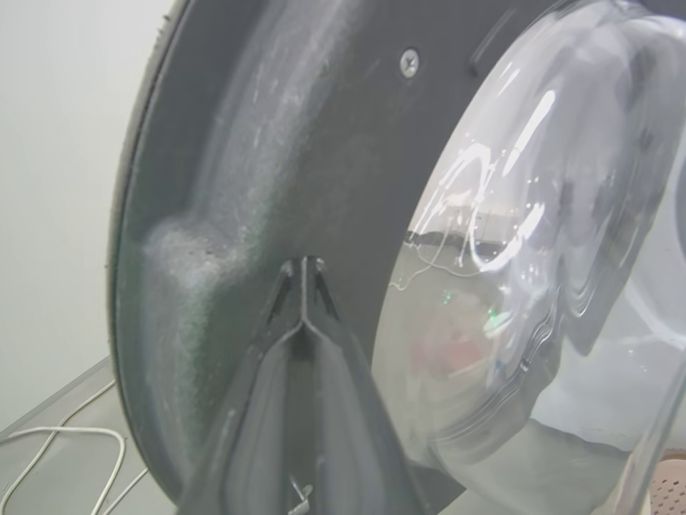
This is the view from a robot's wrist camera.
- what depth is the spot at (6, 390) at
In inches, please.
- It's about 26.6 in away.
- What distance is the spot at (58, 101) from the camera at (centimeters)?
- Its depth is about 61.6 cm.
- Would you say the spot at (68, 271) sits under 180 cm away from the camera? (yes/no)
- yes
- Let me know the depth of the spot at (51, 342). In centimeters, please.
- Roughly 73.8 cm from the viewpoint.
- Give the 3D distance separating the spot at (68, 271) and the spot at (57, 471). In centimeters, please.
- Looks like 41.1 cm.
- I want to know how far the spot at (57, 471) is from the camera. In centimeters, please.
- Approximately 64.2 cm.
